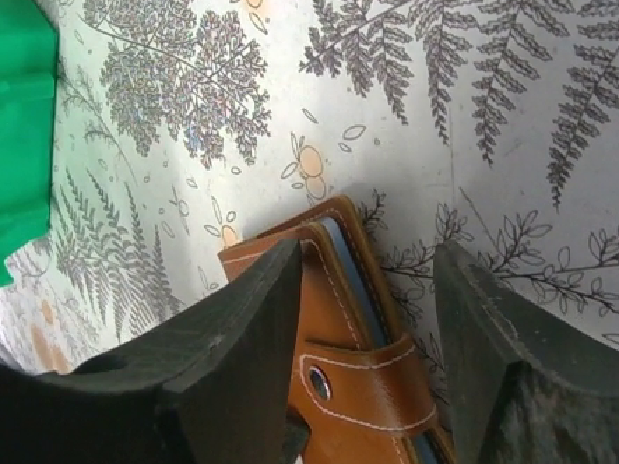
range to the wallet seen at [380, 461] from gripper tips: 6 centimeters
